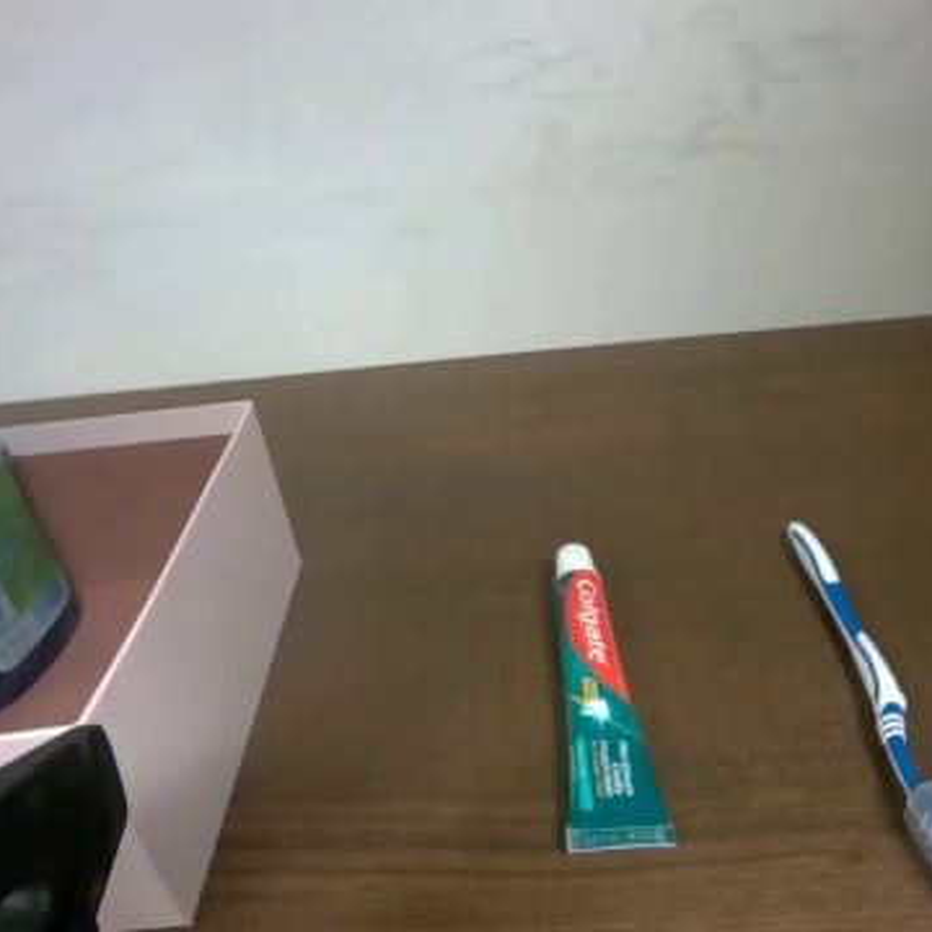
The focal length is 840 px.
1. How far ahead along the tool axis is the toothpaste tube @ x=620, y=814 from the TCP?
Approx. 0.128 metres.
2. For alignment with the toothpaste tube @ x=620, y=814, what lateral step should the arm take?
Right 0.031 metres.
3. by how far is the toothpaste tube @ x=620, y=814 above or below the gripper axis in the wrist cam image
Down 0.145 metres.
